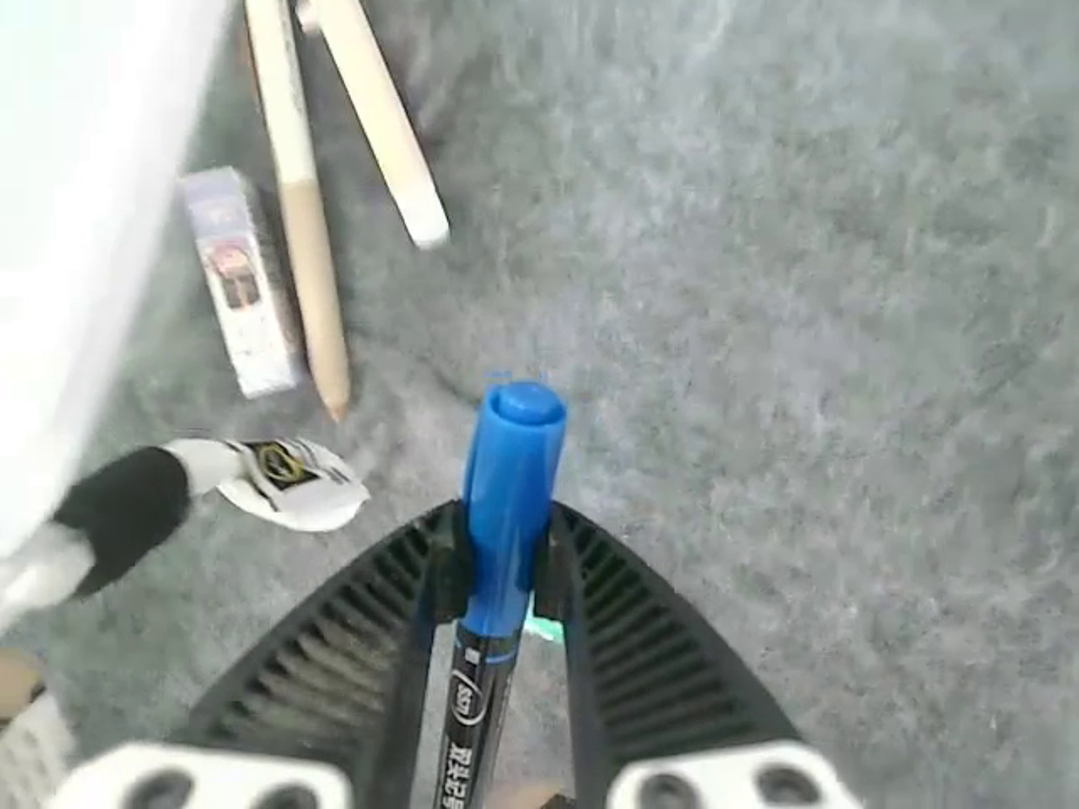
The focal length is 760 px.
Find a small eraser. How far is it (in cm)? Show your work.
Location: (240, 280)
Edge pixels: (211, 169), (277, 389)
Span in the image = sqrt((277 - 211)**2 + (389 - 169)**2) = 230 px
Actual span ~ 6.4 cm
Distance = focal length * actual span / span in the image = 760 * 6.4 / 230 = 21.1 cm
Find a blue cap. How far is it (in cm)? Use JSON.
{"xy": [508, 464], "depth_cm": 11.9}
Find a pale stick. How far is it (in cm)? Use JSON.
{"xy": [383, 117], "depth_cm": 21.0}
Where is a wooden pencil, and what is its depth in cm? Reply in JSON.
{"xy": [300, 236], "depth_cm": 21.5}
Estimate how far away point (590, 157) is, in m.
0.213
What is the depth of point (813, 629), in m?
0.234
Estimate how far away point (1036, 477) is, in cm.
22.2
